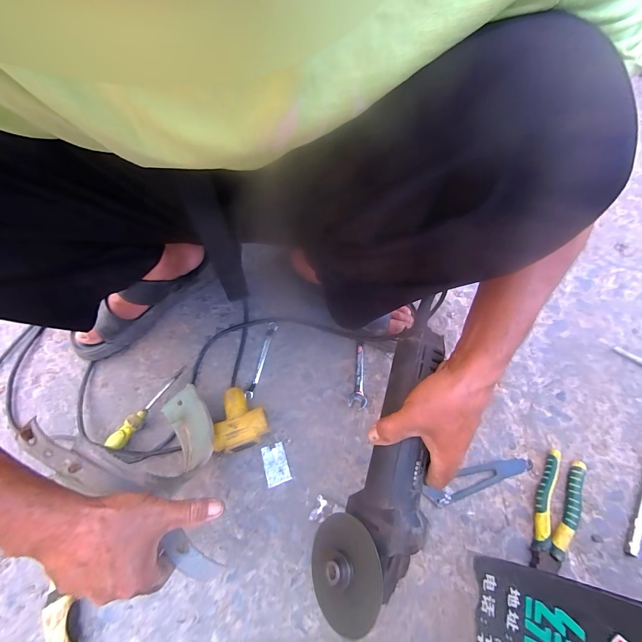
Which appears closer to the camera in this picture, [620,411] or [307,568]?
[307,568]

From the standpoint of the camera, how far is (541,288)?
0.290 meters

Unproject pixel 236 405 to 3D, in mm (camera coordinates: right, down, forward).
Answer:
(-126, 126, 461)

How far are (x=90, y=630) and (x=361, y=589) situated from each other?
14.48 inches

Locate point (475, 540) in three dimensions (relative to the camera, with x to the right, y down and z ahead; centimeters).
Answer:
(20.9, 29.8, 41.8)

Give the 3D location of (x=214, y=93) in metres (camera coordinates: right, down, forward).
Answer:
(-0.059, -0.125, 0.170)

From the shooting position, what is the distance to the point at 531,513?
43.0 cm

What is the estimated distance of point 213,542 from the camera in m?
0.420

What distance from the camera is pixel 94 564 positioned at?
0.253m

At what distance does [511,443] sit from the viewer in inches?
18.76

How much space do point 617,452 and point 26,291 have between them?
2.746 feet

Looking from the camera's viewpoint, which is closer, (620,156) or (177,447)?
(620,156)

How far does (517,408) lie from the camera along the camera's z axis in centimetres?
49.6

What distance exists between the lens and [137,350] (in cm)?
53.9

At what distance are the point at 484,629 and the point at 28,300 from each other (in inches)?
23.48

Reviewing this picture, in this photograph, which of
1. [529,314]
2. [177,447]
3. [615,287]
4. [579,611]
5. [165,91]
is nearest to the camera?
[165,91]

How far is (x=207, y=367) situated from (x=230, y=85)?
0.435 meters

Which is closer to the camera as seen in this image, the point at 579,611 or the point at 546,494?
the point at 579,611

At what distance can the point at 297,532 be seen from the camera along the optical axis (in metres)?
0.423

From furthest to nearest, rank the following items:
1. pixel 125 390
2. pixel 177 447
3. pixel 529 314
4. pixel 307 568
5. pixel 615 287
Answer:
1. pixel 615 287
2. pixel 125 390
3. pixel 177 447
4. pixel 307 568
5. pixel 529 314

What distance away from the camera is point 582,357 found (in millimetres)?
529

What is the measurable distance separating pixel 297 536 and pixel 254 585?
0.250 feet

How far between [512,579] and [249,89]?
433mm
